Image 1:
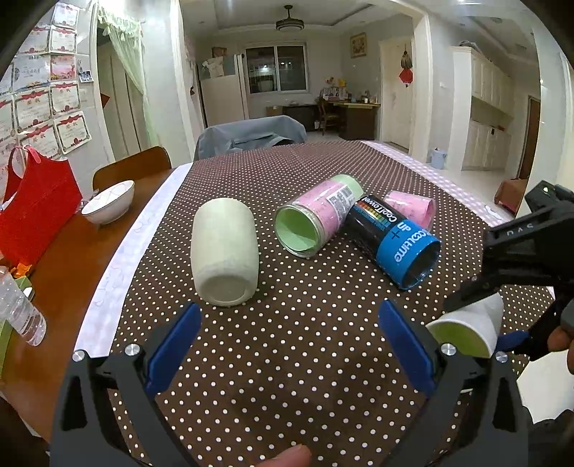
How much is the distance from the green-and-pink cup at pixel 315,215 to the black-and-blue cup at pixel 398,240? 9.1 centimetres
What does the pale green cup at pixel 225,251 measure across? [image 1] 7.0 centimetres
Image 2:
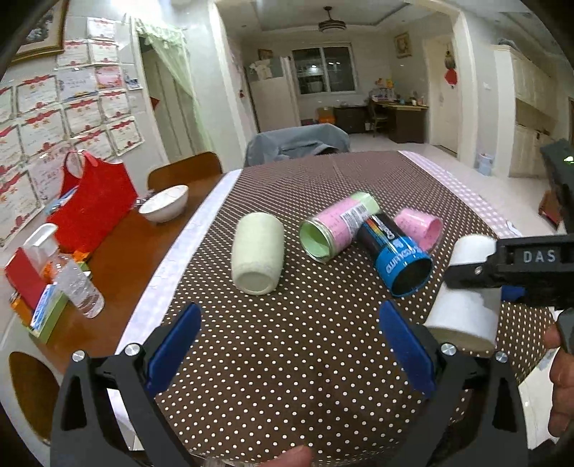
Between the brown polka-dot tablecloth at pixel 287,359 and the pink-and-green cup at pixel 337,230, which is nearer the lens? the brown polka-dot tablecloth
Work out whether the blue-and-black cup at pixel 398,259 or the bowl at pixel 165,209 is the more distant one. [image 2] the bowl
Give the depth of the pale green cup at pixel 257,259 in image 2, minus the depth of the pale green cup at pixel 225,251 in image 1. 7.7 centimetres
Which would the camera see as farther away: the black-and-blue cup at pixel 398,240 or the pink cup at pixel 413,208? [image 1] the pink cup
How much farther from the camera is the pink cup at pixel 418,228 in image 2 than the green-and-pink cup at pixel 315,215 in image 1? 3.9 centimetres
